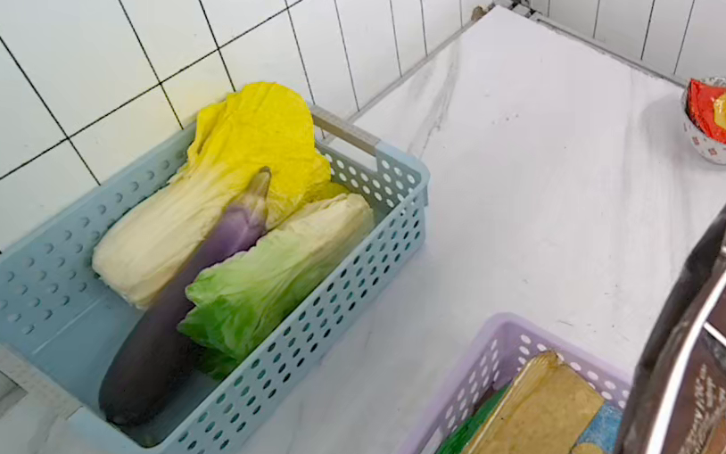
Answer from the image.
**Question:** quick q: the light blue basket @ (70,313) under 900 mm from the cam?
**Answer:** Yep

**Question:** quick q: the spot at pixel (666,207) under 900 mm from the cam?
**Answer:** Yep

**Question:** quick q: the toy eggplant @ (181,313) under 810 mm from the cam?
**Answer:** Yep

